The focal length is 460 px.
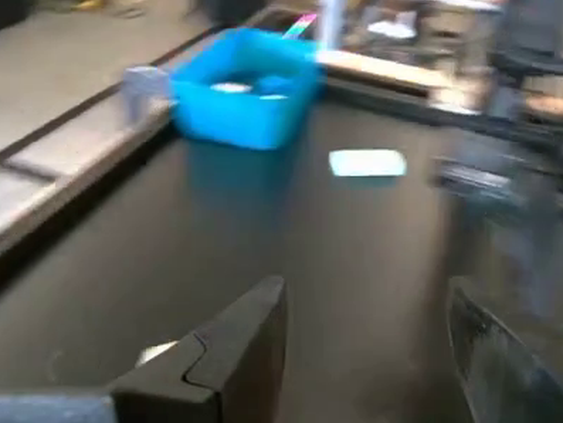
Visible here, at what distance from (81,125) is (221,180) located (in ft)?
6.598

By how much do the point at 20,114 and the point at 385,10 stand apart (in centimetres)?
189.2

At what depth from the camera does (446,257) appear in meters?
0.388

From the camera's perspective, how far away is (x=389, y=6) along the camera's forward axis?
2.428 metres

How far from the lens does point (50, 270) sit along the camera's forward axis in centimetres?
36.4

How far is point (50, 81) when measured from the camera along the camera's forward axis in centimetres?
259.4

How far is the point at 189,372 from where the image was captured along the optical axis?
0.063 m

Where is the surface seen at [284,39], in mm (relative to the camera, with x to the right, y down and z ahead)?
(6, -224, 603)

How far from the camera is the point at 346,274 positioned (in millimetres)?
368

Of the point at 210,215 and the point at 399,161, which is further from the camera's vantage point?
the point at 399,161

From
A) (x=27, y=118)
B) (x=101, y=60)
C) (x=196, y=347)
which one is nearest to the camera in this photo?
(x=196, y=347)

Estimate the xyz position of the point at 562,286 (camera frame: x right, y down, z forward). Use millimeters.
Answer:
(239, 63, 365)

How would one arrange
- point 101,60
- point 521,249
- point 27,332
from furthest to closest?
point 101,60, point 27,332, point 521,249

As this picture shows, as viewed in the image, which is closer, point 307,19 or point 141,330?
point 141,330

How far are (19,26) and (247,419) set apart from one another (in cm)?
376.9

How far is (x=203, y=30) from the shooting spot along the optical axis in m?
3.382

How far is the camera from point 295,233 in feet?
1.330

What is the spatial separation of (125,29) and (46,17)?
1.820ft

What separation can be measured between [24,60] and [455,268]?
3033 mm

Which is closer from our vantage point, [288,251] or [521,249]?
[521,249]

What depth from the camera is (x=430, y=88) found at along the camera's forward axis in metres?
0.632

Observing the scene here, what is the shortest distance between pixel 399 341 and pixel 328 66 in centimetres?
47.0

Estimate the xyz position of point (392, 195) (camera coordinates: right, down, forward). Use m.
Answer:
(0.112, -0.016, 0.455)
